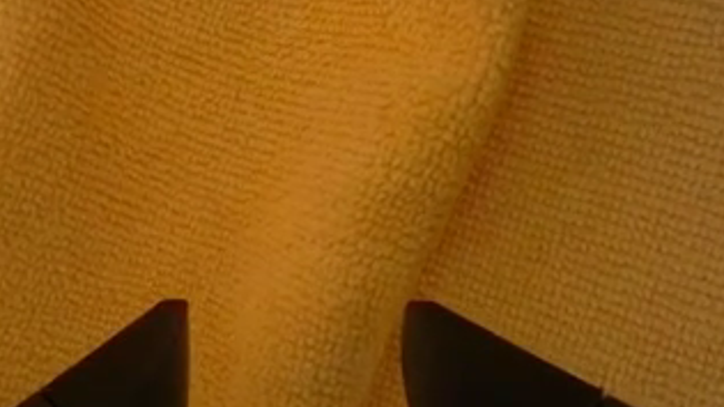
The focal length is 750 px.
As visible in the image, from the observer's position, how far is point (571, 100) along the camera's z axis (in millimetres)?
123

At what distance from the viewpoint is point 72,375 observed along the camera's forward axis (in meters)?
0.074

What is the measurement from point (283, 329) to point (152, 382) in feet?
0.122

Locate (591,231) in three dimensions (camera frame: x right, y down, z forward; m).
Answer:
(0.035, 0.004, 0.122)

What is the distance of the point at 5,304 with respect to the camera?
4.30 inches

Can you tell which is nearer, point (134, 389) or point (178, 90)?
point (134, 389)

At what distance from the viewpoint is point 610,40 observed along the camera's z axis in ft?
0.401

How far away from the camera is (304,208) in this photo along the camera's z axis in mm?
114

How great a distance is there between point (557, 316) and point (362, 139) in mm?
42

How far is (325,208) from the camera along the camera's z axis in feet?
0.367

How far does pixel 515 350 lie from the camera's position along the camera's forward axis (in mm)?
91

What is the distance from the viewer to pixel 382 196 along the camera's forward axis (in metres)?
0.110

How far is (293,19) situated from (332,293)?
0.144ft

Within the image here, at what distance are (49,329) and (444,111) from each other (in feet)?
0.230

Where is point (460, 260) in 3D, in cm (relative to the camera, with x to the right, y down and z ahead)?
(1.6, 0.9, 12.5)

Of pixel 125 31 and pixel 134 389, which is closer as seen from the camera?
pixel 134 389

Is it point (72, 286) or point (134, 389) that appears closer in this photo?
point (134, 389)

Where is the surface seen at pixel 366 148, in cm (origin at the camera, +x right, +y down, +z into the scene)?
(0.0, -0.8, 11.2)

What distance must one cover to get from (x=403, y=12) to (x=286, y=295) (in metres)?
0.046

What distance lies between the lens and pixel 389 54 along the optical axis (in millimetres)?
114

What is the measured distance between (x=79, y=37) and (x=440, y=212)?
63 millimetres
